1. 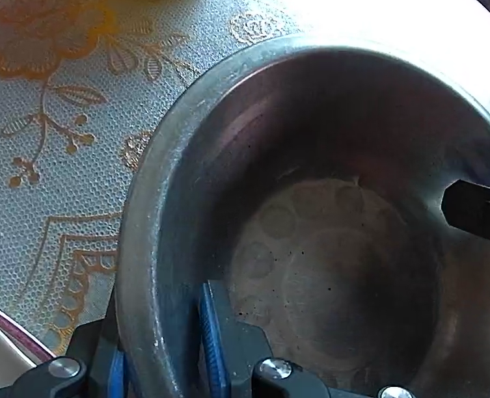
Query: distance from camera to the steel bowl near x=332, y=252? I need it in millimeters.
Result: 166 millimetres
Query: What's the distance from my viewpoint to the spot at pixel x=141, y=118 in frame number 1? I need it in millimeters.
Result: 166 millimetres
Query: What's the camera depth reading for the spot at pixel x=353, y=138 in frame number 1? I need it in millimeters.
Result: 166 millimetres
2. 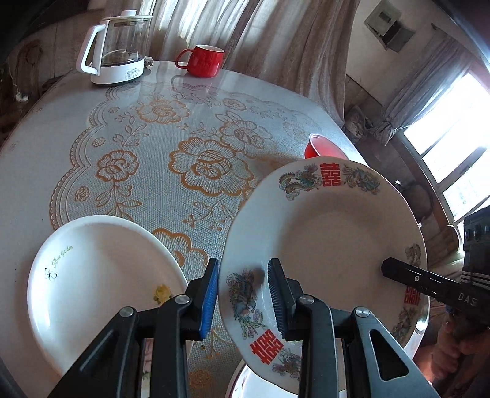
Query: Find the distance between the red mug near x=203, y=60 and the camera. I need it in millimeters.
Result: 350 millimetres
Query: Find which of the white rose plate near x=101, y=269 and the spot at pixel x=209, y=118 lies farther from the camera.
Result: the spot at pixel x=209, y=118
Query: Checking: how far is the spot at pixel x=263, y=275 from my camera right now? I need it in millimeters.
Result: 122 millimetres
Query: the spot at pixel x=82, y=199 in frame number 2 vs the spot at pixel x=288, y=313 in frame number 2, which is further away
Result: the spot at pixel x=82, y=199 in frame number 2
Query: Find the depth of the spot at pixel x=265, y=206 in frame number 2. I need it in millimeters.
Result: 132 millimetres
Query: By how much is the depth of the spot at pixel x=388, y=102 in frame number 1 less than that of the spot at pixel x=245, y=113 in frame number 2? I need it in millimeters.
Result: 201 millimetres
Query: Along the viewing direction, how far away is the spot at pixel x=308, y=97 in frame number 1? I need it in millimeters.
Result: 147 millimetres
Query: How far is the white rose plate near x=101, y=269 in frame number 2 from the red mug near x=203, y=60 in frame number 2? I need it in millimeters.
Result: 491 millimetres
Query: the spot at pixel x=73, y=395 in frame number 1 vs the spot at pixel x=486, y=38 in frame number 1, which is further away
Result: the spot at pixel x=486, y=38 in frame number 1
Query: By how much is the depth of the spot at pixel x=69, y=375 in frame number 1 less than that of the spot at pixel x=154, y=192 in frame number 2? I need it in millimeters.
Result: 116 millimetres
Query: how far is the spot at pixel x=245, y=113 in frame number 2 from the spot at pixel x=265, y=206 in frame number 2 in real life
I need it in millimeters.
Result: 304 millimetres
